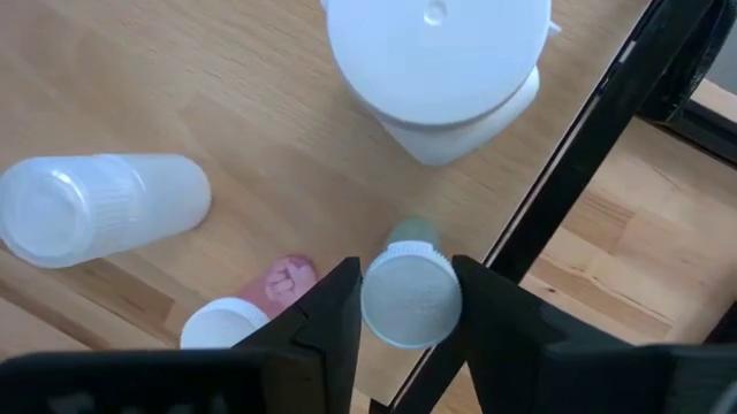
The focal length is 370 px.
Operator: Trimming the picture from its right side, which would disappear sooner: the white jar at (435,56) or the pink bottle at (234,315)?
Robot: the white jar
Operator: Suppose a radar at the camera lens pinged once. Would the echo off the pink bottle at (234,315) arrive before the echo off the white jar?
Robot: no
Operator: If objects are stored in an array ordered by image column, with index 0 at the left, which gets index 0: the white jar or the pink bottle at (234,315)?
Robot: the pink bottle
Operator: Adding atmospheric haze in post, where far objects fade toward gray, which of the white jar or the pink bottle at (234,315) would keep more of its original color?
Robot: the white jar
